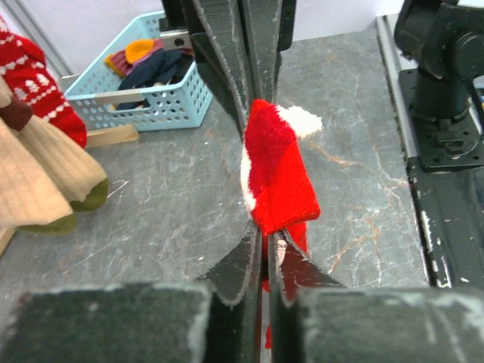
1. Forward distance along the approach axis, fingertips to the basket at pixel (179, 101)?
0.308 m.
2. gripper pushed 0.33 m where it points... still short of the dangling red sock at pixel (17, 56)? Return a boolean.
False
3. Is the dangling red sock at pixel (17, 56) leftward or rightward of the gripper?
Left.
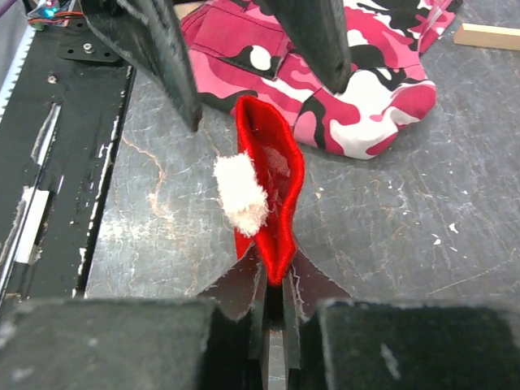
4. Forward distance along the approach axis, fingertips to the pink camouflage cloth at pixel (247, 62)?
0.271 m.
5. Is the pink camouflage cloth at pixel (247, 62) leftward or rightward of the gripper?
Left.
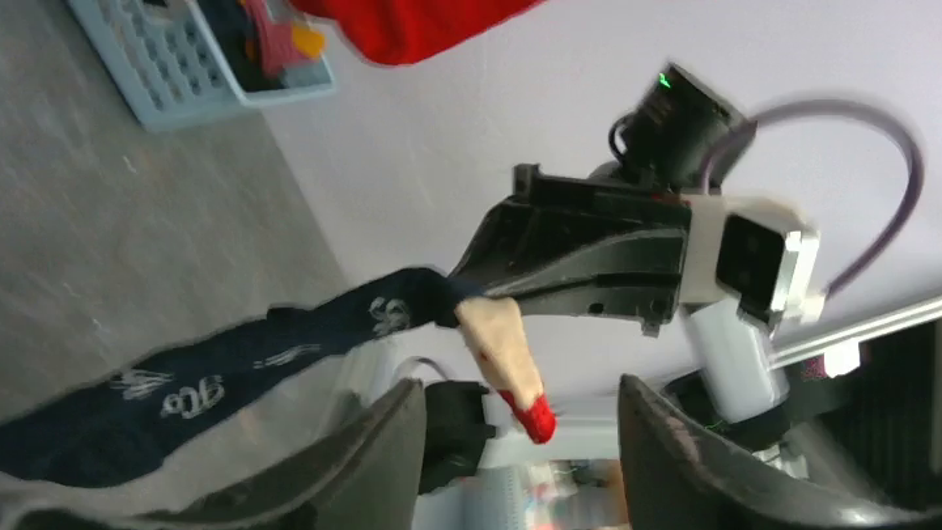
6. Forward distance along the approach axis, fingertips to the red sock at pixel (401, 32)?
0.207 m.
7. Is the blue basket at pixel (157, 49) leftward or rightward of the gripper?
Left.
